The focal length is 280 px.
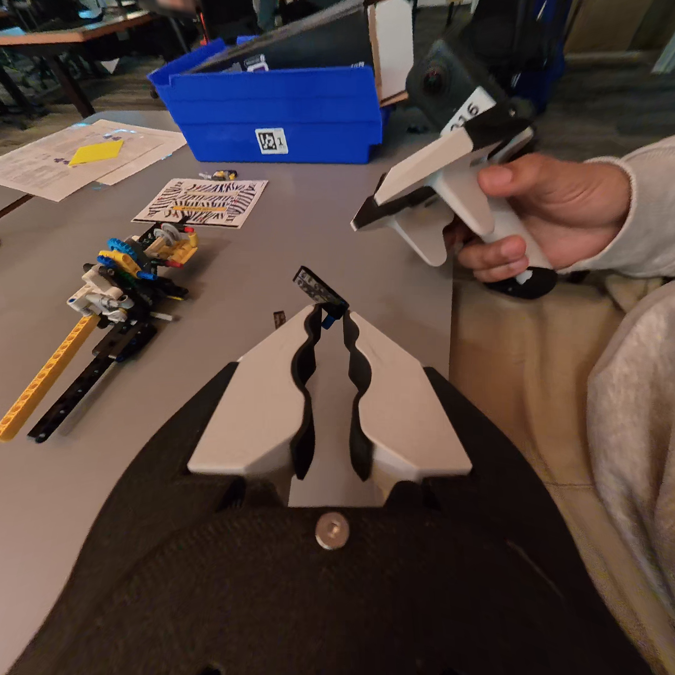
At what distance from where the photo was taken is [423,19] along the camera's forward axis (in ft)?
12.236

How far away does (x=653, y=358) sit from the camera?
0.173 meters

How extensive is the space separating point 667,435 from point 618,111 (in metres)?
3.104

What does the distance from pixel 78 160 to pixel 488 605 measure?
706mm

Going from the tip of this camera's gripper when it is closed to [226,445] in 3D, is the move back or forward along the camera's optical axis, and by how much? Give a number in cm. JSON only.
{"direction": "back", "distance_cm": 8.4}

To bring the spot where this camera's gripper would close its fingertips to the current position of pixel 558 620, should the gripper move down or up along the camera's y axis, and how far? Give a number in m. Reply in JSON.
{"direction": "down", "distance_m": 0.055}

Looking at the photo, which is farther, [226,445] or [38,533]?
[38,533]

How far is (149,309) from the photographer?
24.7 centimetres

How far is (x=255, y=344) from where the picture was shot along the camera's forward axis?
23.0 cm

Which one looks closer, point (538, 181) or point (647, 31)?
point (538, 181)

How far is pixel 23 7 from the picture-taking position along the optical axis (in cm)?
144.7

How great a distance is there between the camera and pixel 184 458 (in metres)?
0.066

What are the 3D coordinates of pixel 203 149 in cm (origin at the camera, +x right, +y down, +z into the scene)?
(-19.7, -27.6, 41.6)

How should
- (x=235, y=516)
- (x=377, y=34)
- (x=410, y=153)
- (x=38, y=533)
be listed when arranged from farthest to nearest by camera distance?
(x=410, y=153), (x=377, y=34), (x=38, y=533), (x=235, y=516)

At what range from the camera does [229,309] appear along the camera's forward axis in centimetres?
25.4

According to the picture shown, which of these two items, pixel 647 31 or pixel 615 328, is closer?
pixel 615 328

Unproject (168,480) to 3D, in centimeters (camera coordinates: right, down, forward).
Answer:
(-3.7, 3.1, 6.2)

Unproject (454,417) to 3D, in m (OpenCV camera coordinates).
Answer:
(0.032, 0.022, 0.076)

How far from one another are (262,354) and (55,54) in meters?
2.654

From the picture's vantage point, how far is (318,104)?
337mm

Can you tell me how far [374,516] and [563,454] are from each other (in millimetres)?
189

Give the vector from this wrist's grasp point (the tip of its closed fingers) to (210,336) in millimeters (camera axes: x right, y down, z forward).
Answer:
(-106, 14, 85)

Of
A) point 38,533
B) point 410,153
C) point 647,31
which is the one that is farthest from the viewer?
point 647,31

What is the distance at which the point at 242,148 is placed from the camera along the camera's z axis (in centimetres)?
40.4

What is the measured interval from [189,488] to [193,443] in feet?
0.038

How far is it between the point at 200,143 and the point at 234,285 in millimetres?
286

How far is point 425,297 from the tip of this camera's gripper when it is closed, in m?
0.120
